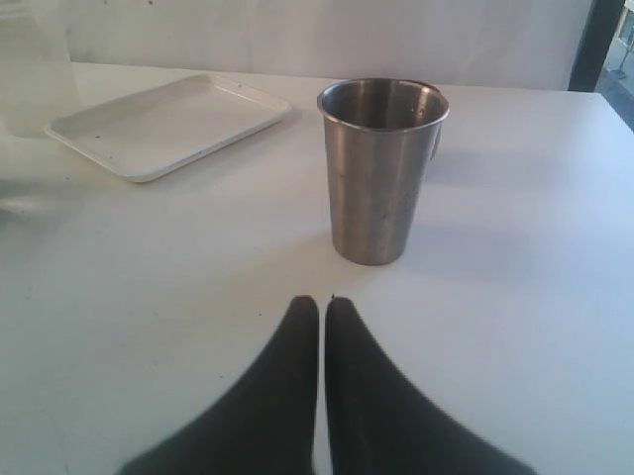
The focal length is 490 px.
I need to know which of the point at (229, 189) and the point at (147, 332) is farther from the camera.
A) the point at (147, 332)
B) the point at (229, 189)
B
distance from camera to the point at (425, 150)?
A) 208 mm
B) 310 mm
B
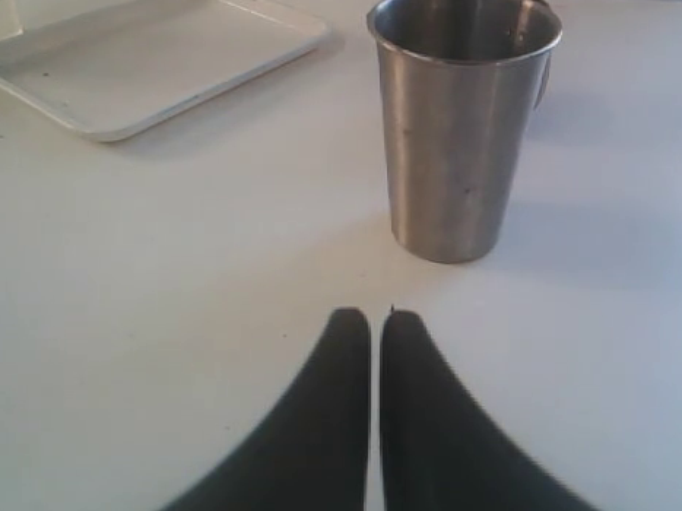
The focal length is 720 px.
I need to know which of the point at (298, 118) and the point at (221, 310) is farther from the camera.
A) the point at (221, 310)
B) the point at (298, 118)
B
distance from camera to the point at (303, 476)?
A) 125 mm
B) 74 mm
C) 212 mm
B
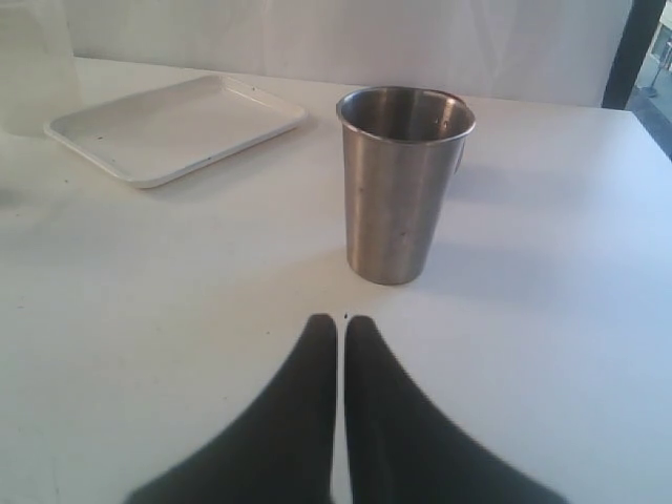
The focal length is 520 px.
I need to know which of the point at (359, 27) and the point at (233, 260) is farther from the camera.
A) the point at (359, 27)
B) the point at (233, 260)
A
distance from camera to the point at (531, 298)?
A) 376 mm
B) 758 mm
A
